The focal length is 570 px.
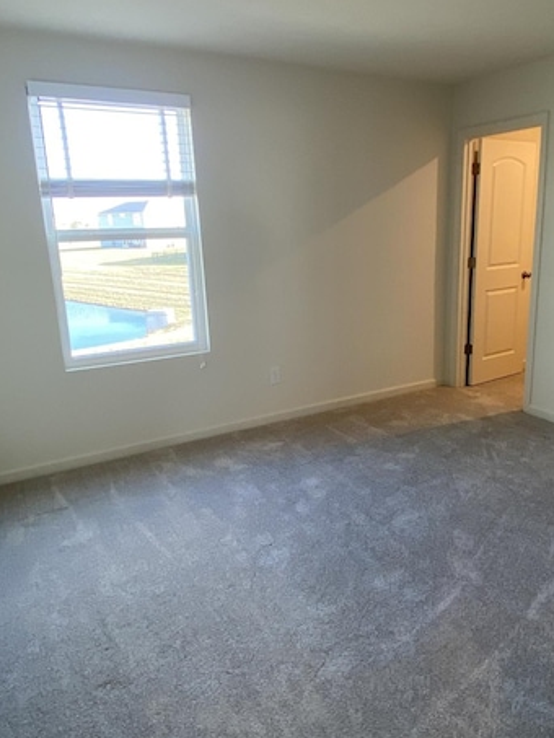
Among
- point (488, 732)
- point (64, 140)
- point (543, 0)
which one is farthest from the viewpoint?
point (64, 140)

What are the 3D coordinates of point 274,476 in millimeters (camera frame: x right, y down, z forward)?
(2, 626, 3356)

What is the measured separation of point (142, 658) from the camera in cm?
204

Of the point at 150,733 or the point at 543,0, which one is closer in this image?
the point at 150,733

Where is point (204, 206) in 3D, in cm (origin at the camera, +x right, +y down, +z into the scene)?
(-45, -106, 367)

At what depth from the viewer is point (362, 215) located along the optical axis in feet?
13.9

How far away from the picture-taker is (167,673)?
6.44 feet

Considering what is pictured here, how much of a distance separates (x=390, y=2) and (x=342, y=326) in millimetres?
2262

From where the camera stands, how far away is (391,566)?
2.43 meters

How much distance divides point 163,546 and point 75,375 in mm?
1362

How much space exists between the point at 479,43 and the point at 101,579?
3513 millimetres

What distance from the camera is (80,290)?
3.52m

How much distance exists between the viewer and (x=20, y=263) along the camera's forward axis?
3311 mm

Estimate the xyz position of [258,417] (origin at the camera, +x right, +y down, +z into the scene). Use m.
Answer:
(-0.12, 0.35, 4.21)

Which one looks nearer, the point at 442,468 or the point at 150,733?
the point at 150,733

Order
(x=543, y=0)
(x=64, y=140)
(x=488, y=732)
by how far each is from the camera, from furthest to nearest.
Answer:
(x=64, y=140) > (x=543, y=0) > (x=488, y=732)

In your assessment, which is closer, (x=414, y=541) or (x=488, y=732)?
(x=488, y=732)

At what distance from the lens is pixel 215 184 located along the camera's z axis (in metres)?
3.68

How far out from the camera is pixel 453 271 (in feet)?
15.3

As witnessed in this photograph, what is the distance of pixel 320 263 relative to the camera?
13.6 ft

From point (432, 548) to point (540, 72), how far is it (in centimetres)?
319

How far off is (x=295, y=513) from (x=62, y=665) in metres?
1.24

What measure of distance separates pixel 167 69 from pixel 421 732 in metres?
3.54
